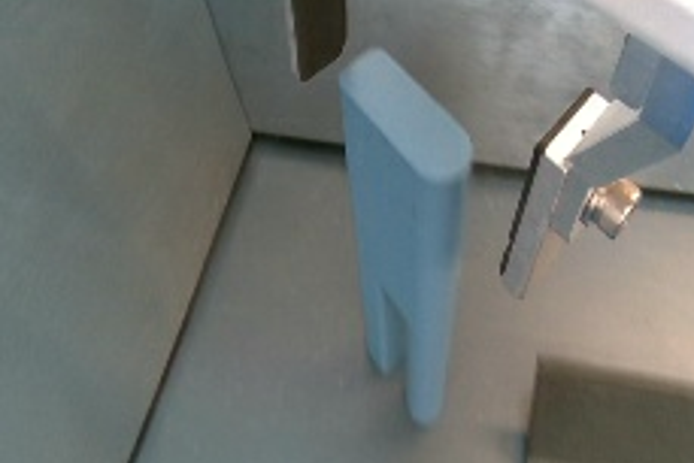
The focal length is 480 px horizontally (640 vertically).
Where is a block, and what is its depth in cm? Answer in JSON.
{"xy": [407, 161], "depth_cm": 14.3}
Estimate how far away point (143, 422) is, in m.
0.261
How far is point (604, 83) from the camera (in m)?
0.309
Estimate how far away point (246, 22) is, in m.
0.345
